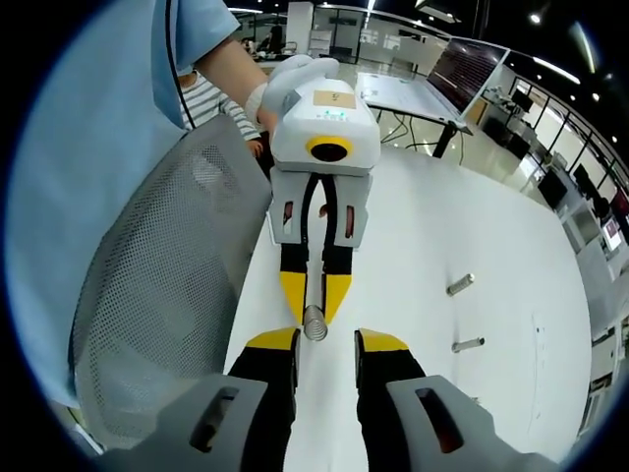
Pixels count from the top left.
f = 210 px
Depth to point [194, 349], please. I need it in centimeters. That's 20.7 centimeters.
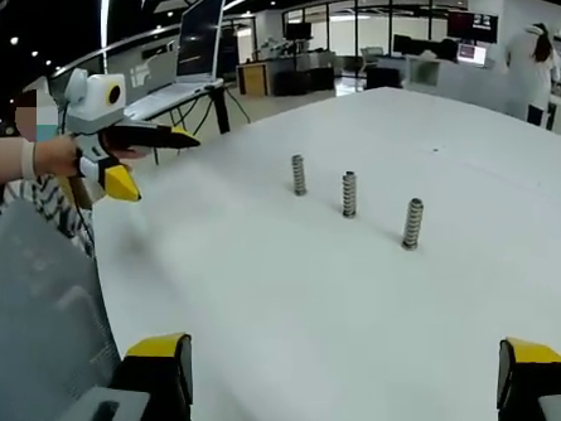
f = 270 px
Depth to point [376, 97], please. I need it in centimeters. That's 86.1 centimeters.
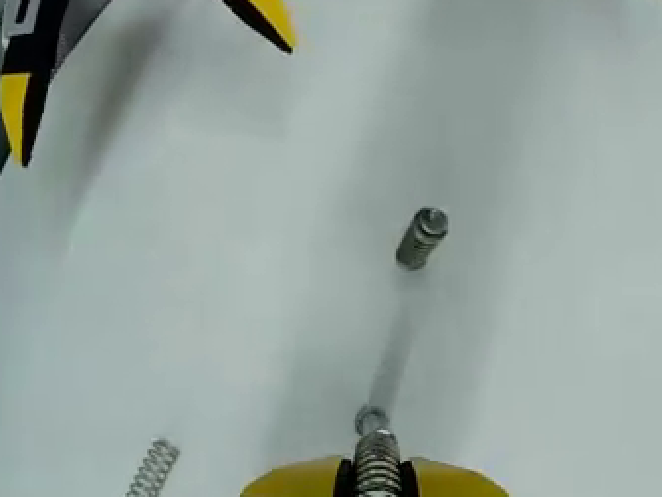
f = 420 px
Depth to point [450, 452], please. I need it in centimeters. That's 19.1 centimeters.
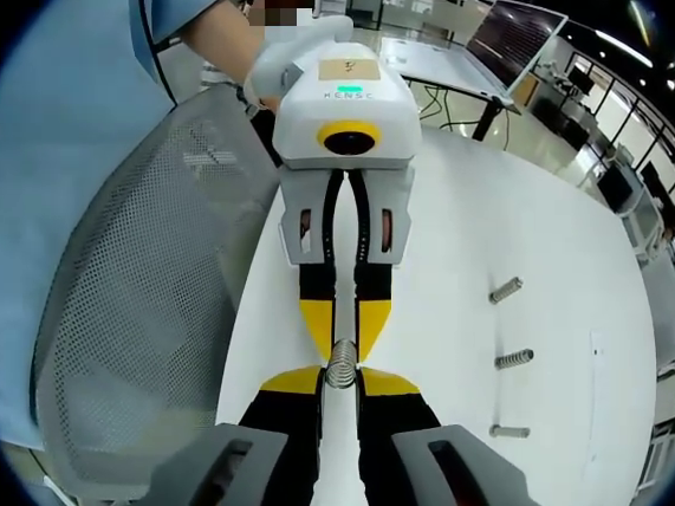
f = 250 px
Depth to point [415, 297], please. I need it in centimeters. That's 27.4 centimeters.
